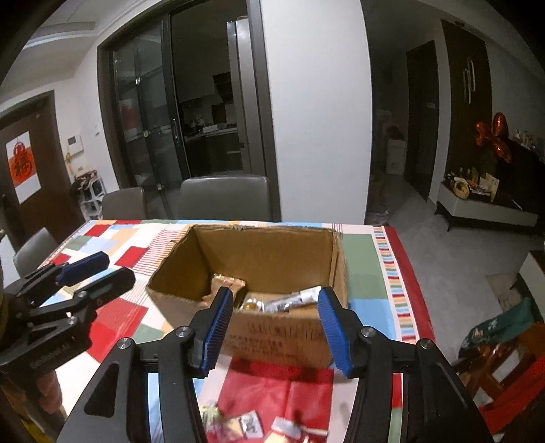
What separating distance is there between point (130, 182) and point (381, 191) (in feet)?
9.58

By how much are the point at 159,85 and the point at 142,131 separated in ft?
1.47

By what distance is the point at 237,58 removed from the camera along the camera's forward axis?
1.16 m

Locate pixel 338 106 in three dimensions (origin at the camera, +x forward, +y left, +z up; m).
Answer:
(1.041, -0.375, 0.670)

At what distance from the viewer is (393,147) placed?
2.76 meters

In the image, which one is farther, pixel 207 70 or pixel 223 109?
pixel 223 109

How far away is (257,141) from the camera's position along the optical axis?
1393mm

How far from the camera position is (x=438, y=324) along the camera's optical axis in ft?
2.85

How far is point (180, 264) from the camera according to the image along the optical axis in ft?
0.97

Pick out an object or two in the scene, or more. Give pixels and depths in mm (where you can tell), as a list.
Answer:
- open cardboard box (269, 259): 332 mm
- table (392, 272): 391 mm
- silvery packet (296, 299): 328 mm
- tan snack packet (226, 282)
- low cabinet (487, 207)

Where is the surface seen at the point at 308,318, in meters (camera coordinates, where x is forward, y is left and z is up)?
(0.169, -0.032, -0.085)

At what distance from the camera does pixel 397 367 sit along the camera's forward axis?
58 mm

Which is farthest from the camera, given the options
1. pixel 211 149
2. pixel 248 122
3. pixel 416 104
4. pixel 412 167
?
pixel 211 149

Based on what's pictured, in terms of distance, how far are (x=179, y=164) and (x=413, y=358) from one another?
1.75 meters

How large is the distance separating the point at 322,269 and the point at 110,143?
6.956 feet

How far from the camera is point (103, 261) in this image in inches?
5.79

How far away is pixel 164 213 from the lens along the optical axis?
1.85 m

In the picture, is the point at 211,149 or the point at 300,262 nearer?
the point at 300,262
